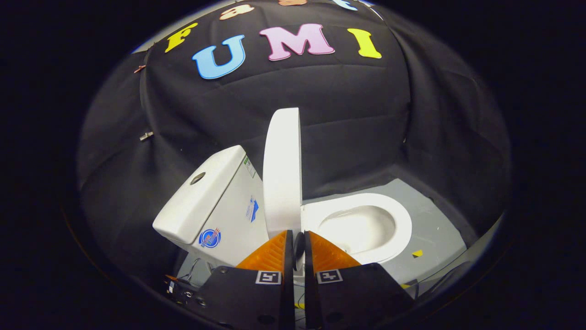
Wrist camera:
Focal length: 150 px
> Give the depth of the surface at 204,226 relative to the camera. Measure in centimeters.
20.3
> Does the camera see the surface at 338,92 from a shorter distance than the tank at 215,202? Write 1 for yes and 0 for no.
0
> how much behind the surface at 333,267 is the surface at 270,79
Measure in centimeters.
56.4
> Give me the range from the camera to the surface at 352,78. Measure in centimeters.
64.7
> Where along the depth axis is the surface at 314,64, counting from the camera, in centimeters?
59.7
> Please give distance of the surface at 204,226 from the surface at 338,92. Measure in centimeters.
87.8
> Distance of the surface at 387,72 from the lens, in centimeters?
59.2
